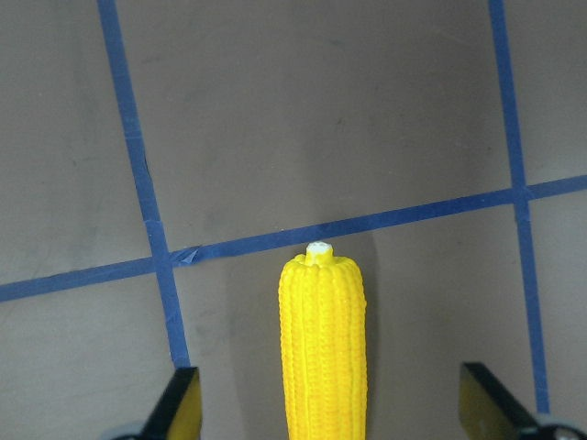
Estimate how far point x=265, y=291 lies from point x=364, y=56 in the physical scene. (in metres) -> 0.158 metres
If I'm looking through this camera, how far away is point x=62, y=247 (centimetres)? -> 25.2 centimetres
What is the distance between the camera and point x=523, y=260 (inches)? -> 11.4 inches
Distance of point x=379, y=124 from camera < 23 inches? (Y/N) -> Y
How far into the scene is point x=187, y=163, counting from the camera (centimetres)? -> 25.5 centimetres
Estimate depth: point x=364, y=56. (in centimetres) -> 26.1 centimetres
